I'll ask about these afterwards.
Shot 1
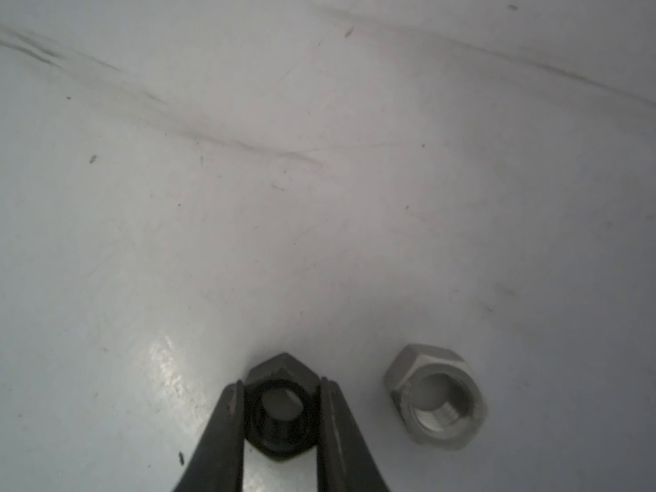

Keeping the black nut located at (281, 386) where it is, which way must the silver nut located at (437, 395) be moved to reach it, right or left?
Left.
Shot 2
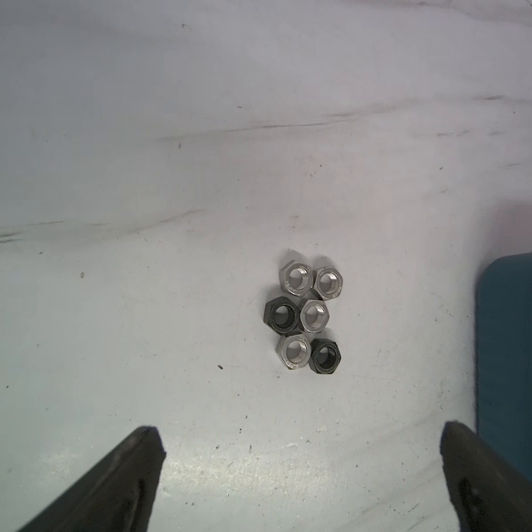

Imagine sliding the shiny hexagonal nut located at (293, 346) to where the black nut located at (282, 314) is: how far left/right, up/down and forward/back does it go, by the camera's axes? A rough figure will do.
Left by 0.01 metres, then up by 0.02 metres, then back by 0.00 metres.
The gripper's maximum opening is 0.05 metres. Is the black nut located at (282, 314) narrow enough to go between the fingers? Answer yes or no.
Yes.
